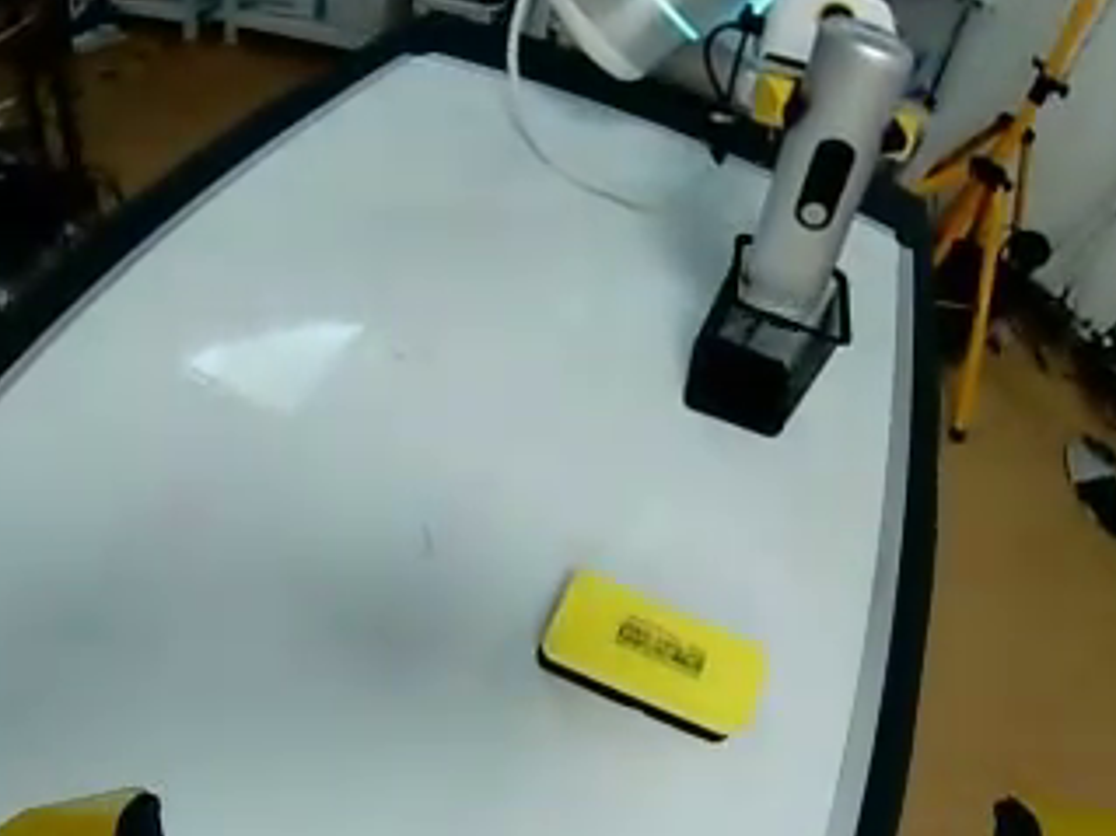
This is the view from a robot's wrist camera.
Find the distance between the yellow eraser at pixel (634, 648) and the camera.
Roughly 0.352 meters.
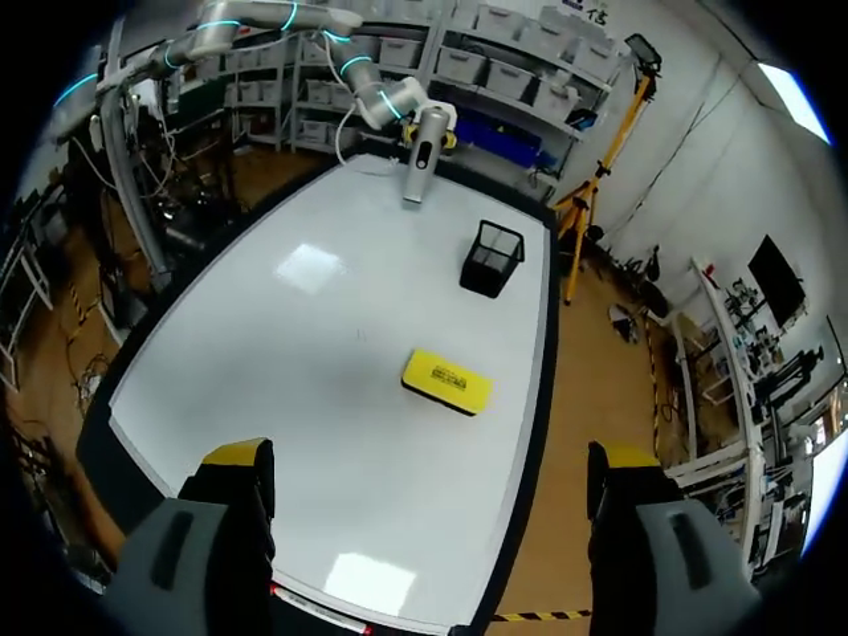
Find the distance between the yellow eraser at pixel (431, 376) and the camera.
Roughly 0.341 meters.
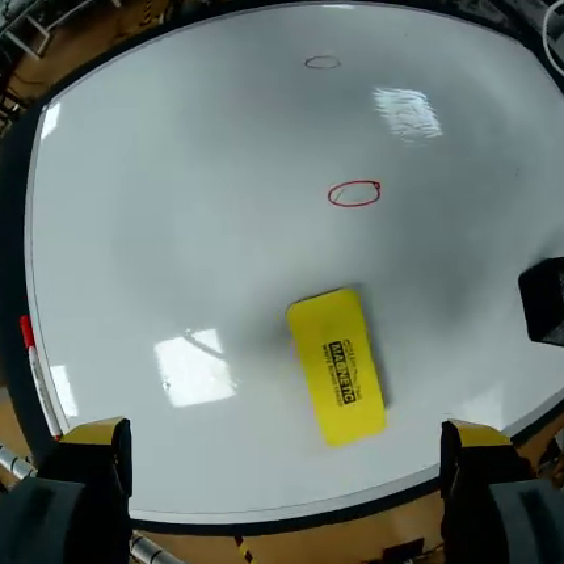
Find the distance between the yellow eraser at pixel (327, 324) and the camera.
Roughly 0.181 meters.
